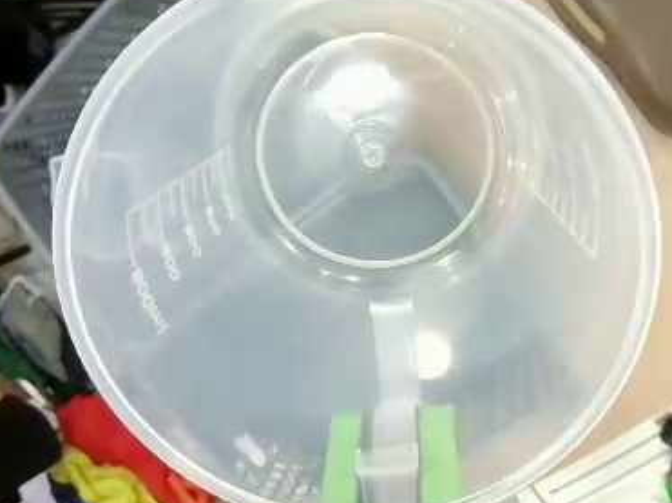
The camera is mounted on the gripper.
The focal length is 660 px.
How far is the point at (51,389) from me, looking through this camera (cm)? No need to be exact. 174 cm.
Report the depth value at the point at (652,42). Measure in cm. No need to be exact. 48 cm.
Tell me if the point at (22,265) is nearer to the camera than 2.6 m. Yes.
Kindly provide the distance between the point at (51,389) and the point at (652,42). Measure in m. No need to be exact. 1.76 m.
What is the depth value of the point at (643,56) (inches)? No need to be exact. 19 in.
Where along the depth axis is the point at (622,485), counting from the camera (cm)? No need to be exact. 74 cm.
